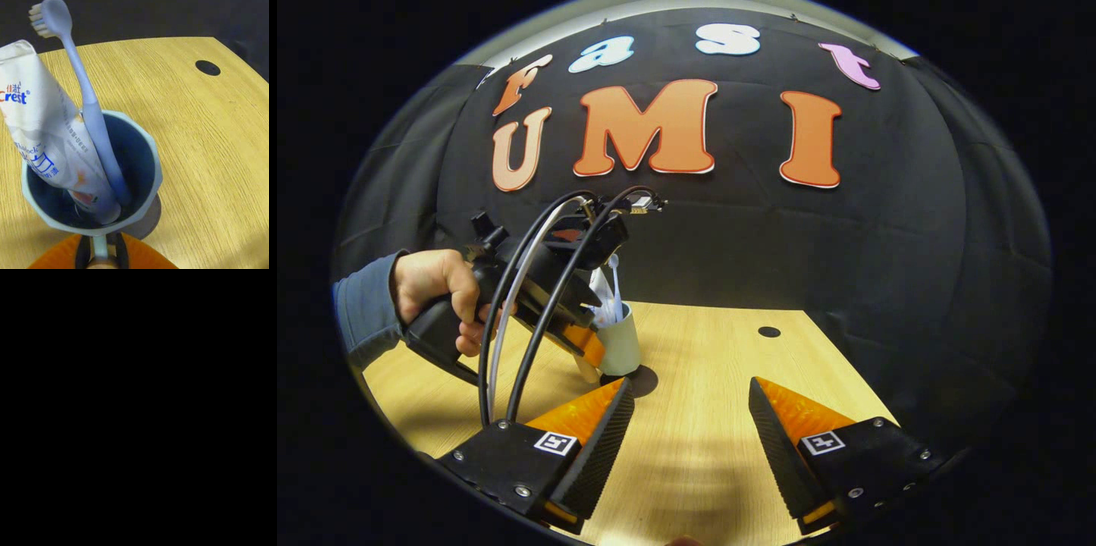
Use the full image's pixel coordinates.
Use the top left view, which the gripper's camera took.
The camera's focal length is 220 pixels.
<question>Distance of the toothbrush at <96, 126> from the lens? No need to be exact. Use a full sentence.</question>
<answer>The distance between the lens and the toothbrush at <96, 126> is 11 cm.</answer>
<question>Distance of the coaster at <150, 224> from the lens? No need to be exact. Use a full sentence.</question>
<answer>The distance between the lens and the coaster at <150, 224> is 20 cm.</answer>
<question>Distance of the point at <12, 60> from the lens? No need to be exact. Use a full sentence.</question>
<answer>The distance between the lens and the point at <12, 60> is 7 cm.</answer>
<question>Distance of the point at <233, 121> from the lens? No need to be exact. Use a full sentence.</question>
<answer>The distance between the lens and the point at <233, 121> is 32 cm.</answer>
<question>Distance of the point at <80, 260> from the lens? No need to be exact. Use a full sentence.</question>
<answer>The distance between the lens and the point at <80, 260> is 8 cm.</answer>
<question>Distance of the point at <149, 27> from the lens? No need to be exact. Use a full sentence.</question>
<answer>The distance between the lens and the point at <149, 27> is 40 cm.</answer>
